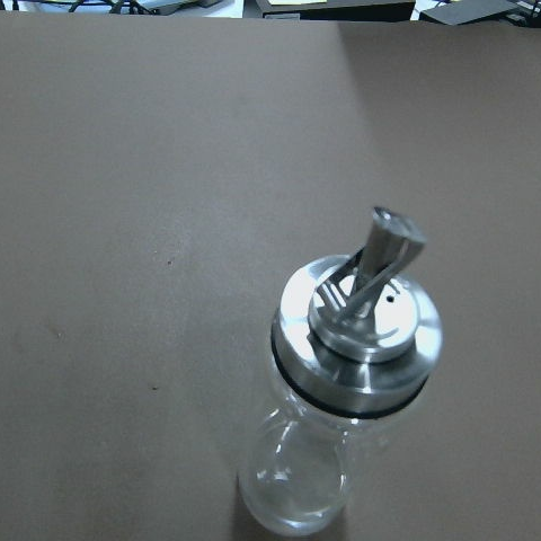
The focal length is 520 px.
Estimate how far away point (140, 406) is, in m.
0.305
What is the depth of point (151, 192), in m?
0.411
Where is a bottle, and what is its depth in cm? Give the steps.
Location: (355, 338)
Endpoints: (271, 351), (418, 400)
Apparent size = √((418 − 271)² + (400 − 351)²) = 155 px
True size ≈ 4.6 cm
Depth = focal length × true size ÷ apparent size = 520 × 4.6 ÷ 155 = 15.4 cm
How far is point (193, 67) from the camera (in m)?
0.518
